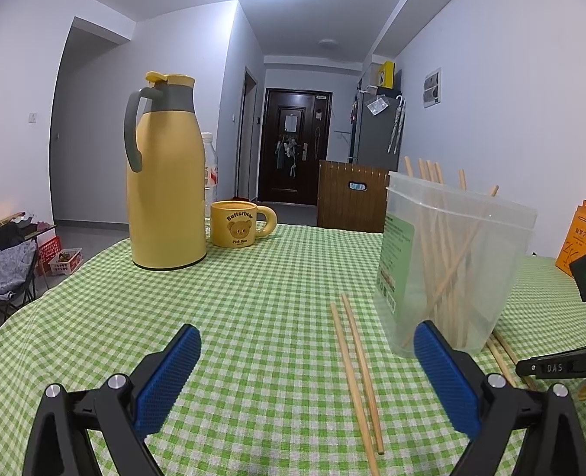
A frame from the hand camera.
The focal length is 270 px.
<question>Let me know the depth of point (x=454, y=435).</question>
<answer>0.14 m</answer>
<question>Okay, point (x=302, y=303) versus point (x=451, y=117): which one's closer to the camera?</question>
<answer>point (x=302, y=303)</answer>
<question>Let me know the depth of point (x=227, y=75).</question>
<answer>2.40 m</answer>
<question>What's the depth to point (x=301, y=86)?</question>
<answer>4.24 m</answer>
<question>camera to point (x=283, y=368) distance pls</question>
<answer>0.23 m</answer>
